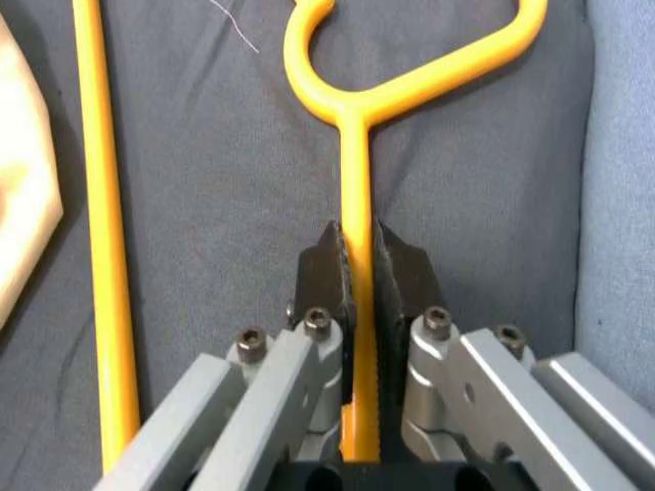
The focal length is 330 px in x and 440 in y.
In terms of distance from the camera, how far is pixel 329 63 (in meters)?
0.164

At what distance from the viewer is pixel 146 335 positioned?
135 millimetres

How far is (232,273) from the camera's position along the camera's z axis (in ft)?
0.456

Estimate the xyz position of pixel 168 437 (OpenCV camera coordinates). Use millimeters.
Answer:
(-29, 26, 61)

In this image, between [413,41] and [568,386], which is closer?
[568,386]

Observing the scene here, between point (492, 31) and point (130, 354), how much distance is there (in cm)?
19.7

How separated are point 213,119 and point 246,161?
0.023m

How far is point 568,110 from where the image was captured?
0.152 meters

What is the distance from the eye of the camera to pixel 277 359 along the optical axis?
0.236 feet

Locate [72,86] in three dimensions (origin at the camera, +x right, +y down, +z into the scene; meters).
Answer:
(-0.122, -0.058, 0.158)

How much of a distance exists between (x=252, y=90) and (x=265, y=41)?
0.069ft

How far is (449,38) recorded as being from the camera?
162mm

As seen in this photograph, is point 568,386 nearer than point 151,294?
Yes

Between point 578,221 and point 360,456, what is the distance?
0.395 ft

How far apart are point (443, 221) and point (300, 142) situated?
0.224 ft

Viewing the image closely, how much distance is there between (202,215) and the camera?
14.4cm

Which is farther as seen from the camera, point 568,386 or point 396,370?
point 396,370

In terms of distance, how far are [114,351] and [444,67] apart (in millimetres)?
163

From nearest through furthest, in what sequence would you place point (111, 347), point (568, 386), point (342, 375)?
point (568, 386) → point (342, 375) → point (111, 347)

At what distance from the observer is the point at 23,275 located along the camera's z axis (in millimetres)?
135

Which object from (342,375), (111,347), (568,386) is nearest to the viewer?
(568,386)

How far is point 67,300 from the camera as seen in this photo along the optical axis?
137 millimetres

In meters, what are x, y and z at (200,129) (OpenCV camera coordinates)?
(-0.058, -0.041, 0.153)
